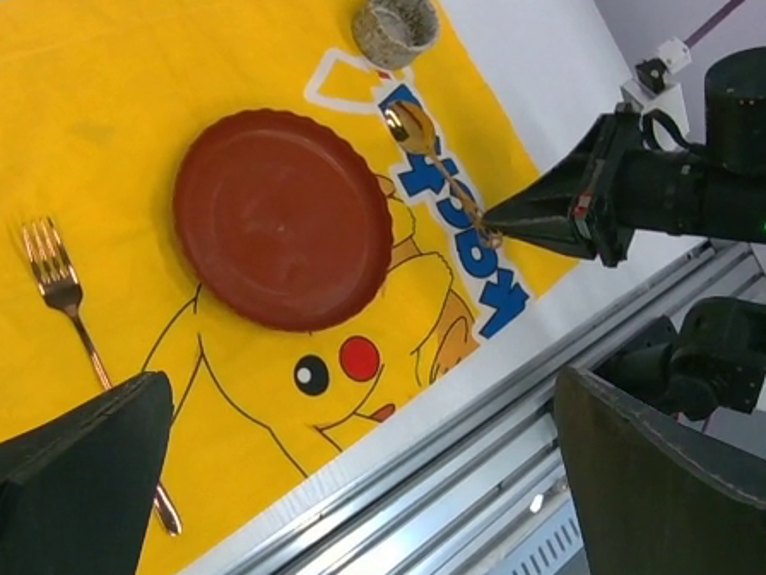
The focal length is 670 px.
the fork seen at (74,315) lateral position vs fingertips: Left by 18.1 cm.
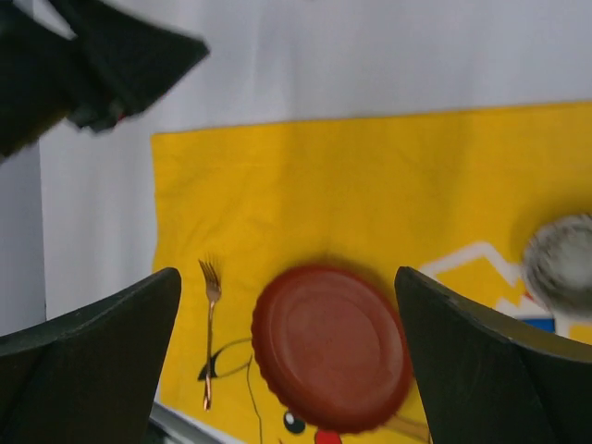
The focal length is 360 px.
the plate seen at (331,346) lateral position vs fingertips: Right by 4.1 cm.
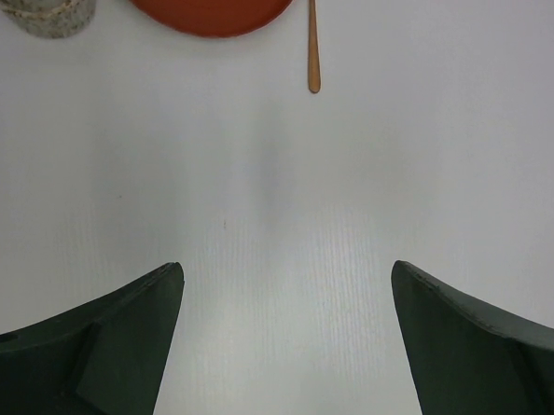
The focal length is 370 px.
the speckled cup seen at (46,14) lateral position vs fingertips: Left by 16.5 cm.
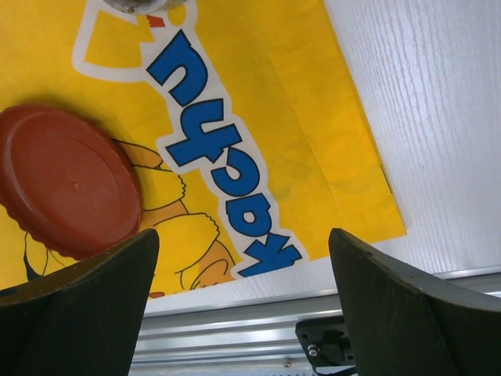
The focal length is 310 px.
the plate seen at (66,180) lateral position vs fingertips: Left by 18.6 cm.
